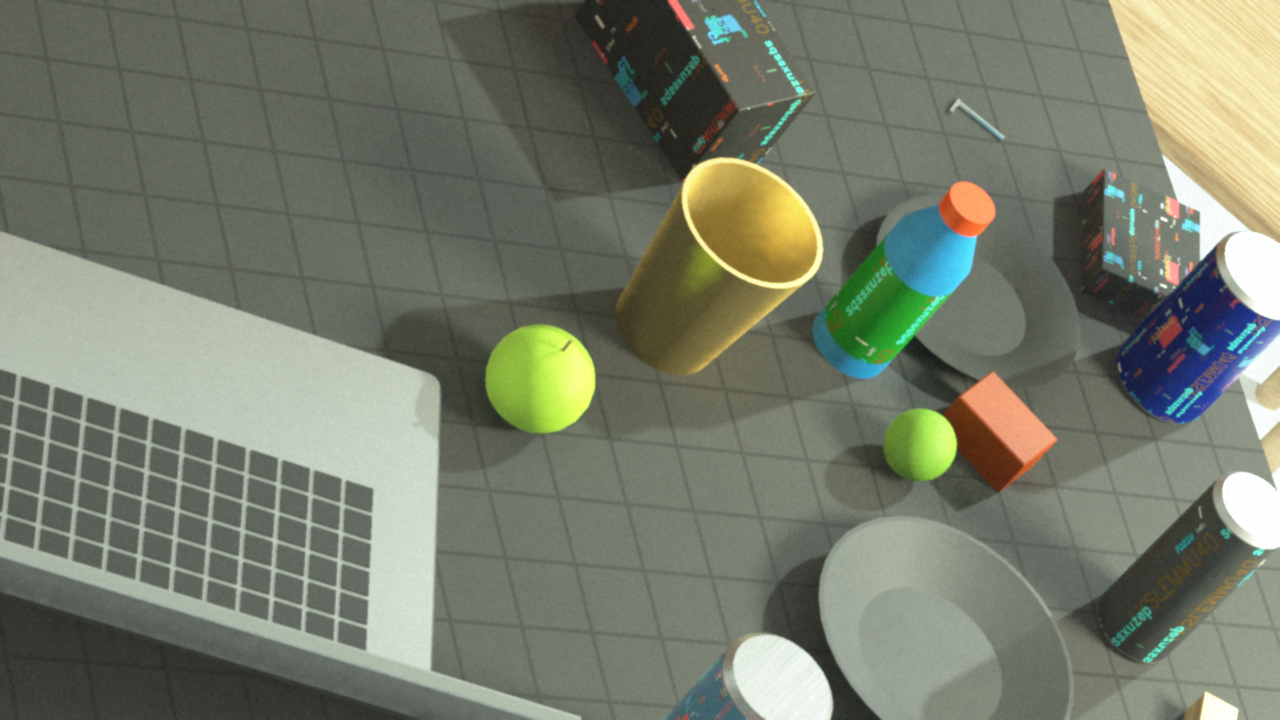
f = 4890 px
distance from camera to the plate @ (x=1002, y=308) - 10 feet
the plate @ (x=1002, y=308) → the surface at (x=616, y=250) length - 1 foot
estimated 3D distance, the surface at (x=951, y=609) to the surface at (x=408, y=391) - 1 foot
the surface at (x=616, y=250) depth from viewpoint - 9 feet
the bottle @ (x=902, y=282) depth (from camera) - 9 feet
